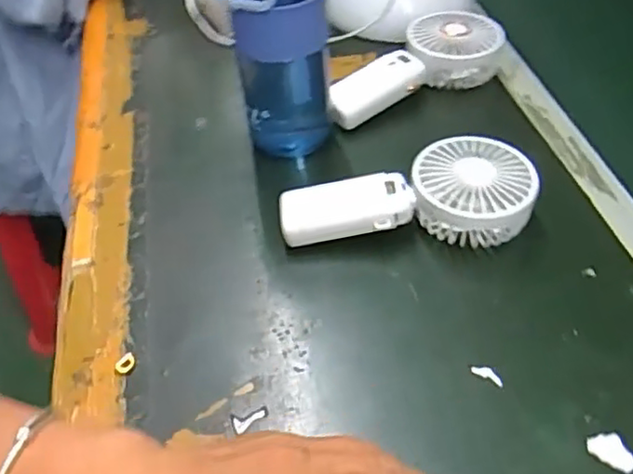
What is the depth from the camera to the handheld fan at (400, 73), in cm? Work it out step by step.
Edge pixels: (328, 94), (505, 33)
Physical span across the view ~ 17.8 cm
Span in the image = sqrt((505 - 328)**2 + (94 - 33)**2) = 187 px
Focal length ~ 650 px
Depth = focal length * physical span / span in the image = 650 * 17.8 / 187 = 61.9 cm
